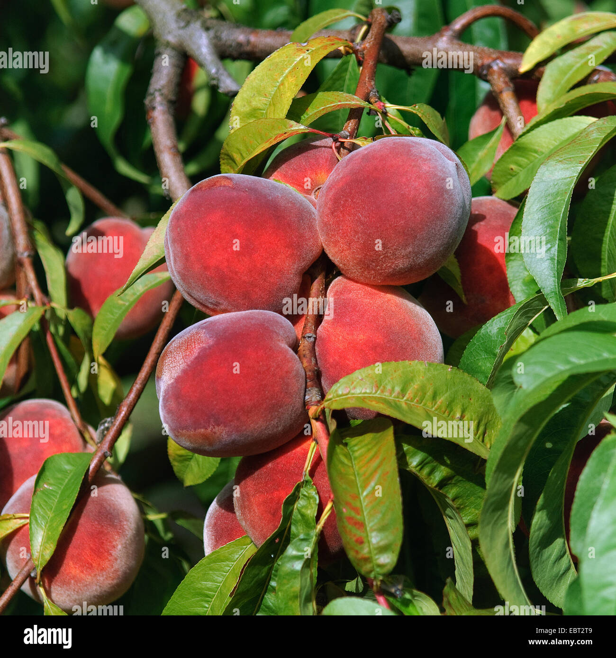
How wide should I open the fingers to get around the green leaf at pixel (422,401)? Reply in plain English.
I'd say 27 millimeters.
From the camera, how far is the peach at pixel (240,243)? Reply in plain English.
Roughly 427 millimeters from the viewpoint.
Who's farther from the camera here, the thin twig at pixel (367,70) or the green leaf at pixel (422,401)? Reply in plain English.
The thin twig, it's more distant.
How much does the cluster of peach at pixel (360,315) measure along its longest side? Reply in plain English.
It measures roughly 211 millimeters.
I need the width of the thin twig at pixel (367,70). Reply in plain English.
7 millimeters
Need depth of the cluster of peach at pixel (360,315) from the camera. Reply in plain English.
About 431 millimeters from the camera.
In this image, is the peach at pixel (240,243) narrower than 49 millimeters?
No.
